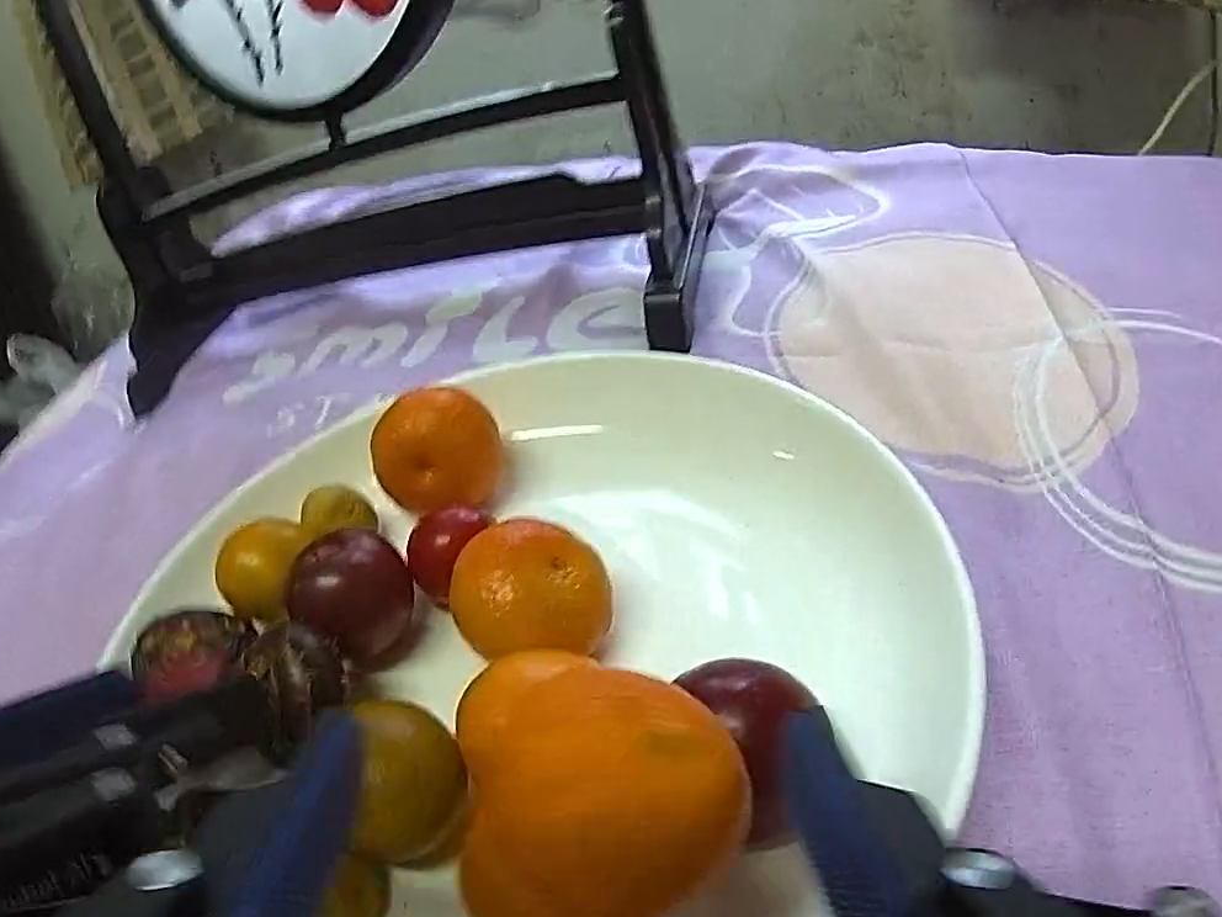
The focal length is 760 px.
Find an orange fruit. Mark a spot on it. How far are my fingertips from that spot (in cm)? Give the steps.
Where the fingertips would meet: at (582, 732), depth ≈ 12.9 cm
Orange fruit: at (526, 582), depth ≈ 19.0 cm
Ahead = object depth - fingertip depth = 19.0 - 12.9 = 6.1 cm
Right of the fingertips ≈ -1.4 cm
Down from the fingertips ≈ -2.2 cm
Straight-line distance = sqrt(ahead^2 + right^2 + down^2) = sqrt(6.1^2 + (-1.4)^2 + (-2.2)^2) = 6.6 cm
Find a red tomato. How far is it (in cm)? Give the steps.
Location: (445, 533)
Edge pixels: (419, 585), (464, 505)
Size in the image = sqrt((464 - 419)^2 + (585 - 505)^2) = 92 px
Real size ≈ 2.7 cm
Depth = focal length * real size / size in the image = 760 * 2.7 / 92 = 22.3 cm
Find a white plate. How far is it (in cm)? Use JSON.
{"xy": [753, 526], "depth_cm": 22.3}
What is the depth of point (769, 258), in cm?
35.3
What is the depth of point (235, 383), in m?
0.404
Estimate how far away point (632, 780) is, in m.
0.112
